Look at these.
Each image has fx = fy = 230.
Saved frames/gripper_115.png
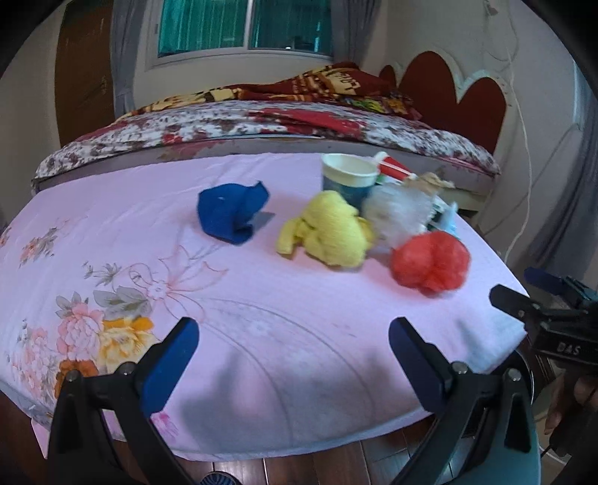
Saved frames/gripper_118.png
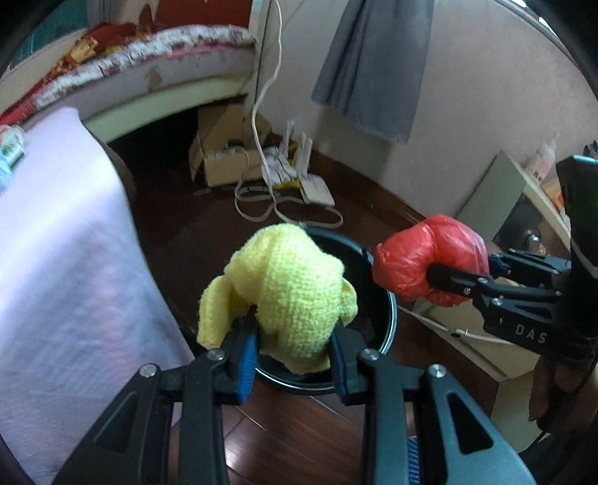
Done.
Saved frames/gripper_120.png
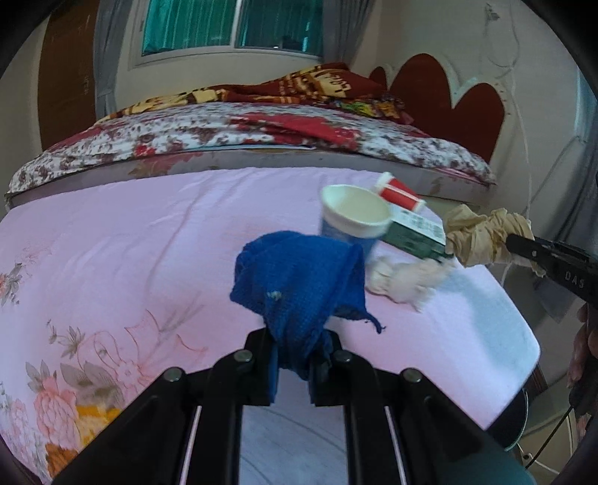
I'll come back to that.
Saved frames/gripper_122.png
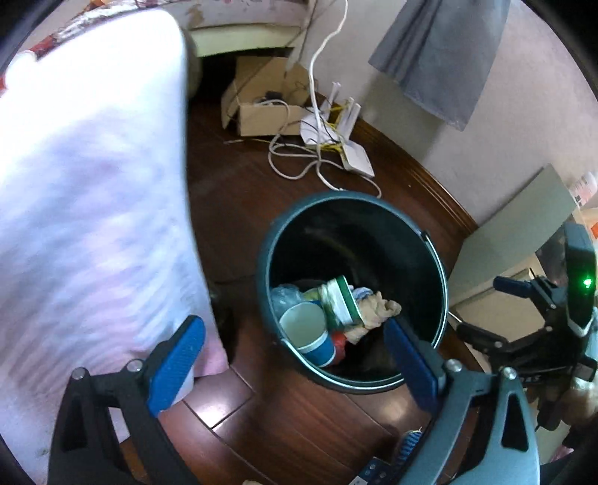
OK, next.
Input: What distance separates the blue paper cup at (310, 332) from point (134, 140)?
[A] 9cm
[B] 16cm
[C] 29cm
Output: C
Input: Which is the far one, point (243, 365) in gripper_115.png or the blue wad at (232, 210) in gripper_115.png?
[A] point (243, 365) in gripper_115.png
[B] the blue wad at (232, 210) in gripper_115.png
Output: B
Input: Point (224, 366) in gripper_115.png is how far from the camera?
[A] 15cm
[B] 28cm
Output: A
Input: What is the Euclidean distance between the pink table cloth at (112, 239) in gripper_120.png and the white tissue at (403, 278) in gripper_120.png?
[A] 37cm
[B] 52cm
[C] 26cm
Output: A
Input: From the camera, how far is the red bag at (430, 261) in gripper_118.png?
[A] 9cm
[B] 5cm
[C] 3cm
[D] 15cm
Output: D
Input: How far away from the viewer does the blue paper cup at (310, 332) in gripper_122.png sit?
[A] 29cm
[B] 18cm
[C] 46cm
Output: A
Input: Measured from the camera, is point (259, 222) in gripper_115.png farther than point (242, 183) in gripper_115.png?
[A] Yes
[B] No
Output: B
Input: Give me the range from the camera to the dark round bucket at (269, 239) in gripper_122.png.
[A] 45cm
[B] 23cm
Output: B
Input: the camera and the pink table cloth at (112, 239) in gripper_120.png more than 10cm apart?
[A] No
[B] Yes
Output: B
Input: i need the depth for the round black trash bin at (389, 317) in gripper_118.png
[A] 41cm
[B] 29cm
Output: B
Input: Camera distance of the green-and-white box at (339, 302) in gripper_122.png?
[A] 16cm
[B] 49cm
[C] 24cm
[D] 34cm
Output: D
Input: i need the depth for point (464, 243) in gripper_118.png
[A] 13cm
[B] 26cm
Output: A
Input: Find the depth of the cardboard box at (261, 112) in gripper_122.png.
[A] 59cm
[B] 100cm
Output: A
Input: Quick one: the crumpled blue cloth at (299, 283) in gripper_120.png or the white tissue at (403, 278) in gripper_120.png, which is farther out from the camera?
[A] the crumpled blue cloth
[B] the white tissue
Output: B
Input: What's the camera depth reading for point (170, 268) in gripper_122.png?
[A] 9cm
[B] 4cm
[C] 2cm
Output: A
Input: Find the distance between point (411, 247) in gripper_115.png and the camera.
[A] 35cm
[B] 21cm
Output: B
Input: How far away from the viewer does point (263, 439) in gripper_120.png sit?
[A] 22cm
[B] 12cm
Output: B
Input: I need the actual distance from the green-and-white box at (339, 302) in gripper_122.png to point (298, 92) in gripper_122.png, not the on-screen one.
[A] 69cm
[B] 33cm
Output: A
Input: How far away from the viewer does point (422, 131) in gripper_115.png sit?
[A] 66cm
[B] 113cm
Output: A
